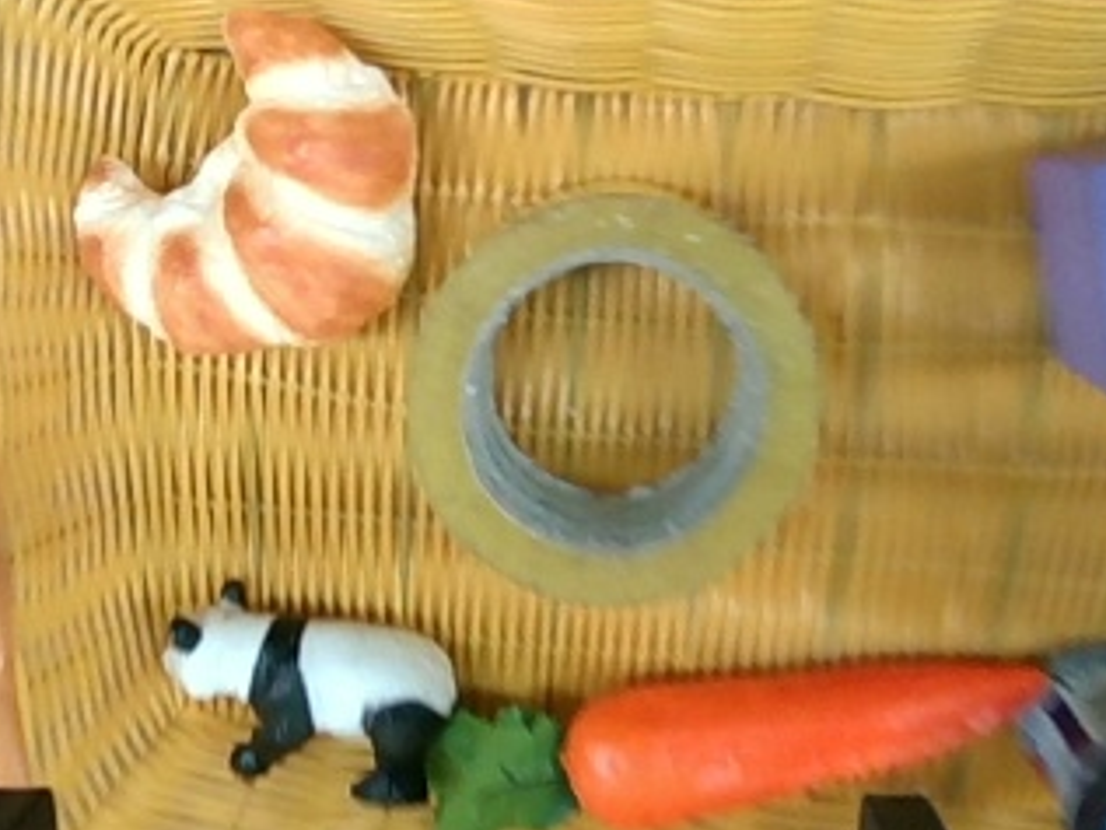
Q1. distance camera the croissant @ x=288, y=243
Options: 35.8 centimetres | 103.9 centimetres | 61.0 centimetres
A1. 35.8 centimetres

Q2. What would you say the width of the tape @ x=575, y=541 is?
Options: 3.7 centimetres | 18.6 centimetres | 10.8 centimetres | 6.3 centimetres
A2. 10.8 centimetres

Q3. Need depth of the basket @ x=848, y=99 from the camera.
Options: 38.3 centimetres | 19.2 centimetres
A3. 38.3 centimetres

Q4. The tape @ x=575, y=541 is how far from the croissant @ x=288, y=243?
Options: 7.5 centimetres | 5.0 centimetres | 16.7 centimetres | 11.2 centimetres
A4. 11.2 centimetres

